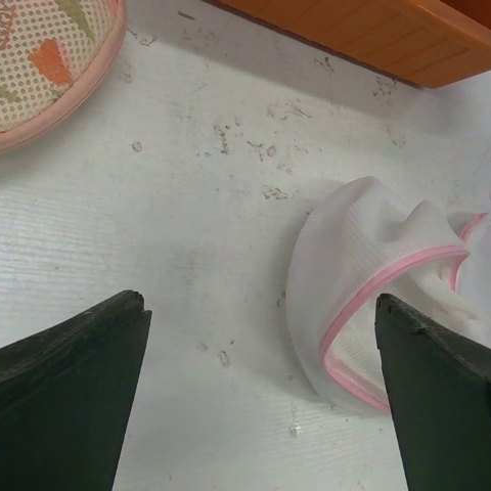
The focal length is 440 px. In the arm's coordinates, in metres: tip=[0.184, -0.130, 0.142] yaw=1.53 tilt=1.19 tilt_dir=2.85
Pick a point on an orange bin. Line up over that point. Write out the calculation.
Orange bin: pixel (434, 41)
Spot straight below the gripper: (145, 323)
Error right in the image ≈ 0.178 m
Error up in the image ≈ 0.216 m
Image right, in the arm's axes = (cos(yaw), sin(yaw)) = (cos(1.53), sin(1.53)) = (0.041, 0.999)
Image up, in the arm's axes = (-sin(yaw), cos(yaw)) = (-0.999, 0.041)
Move = error right × image right + error up × image up = 0.178 × (0.041, 0.999) + 0.216 × (-0.999, 0.041) = (-0.208, 0.187) m
New position = tip + move = (0.184, -0.130) + (-0.208, 0.187) = (-0.024, 0.057) m
Distance to move = √((-0.208)² + 0.187²) = 0.280 m
Lined up to begin with (within 0.02 m)? 0.280 ≥ 0.02, so no
